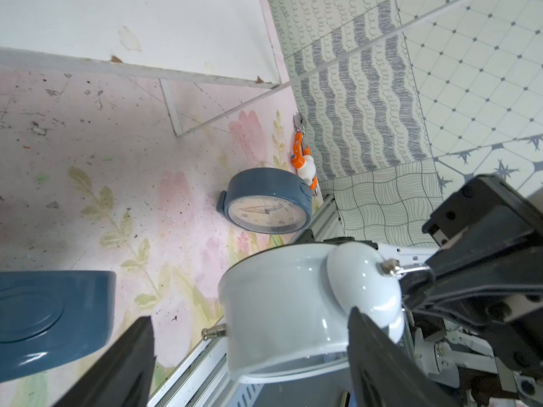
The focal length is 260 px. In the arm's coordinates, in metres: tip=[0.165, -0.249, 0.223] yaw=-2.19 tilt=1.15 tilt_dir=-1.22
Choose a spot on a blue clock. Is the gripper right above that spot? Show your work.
Blue clock: at (266, 197)
Going straight down, the gripper lands at: (115, 317)
Error right in the picture ≈ 0.169 m
Error up in the picture ≈ 0.117 m
Picture right, in the arm's axes = (cos(yaw), sin(yaw)) = (cos(-2.19), sin(-2.19)) = (-0.580, -0.814)
Picture up, in the arm's axes = (-sin(yaw), cos(yaw)) = (0.814, -0.580)
Move = error right * picture right + error up * picture up = 0.169 * (-0.580, -0.814) + 0.117 * (0.814, -0.580) = (-0.003, -0.205) m
New position = tip + move = (0.165, -0.249) + (-0.003, -0.205) = (0.162, -0.454) m
Distance to move = sqrt((-0.003)^2 + (-0.205)^2) = 0.205 m
Lined up (within 0.02 m)? 0.205 >= 0.02, so no
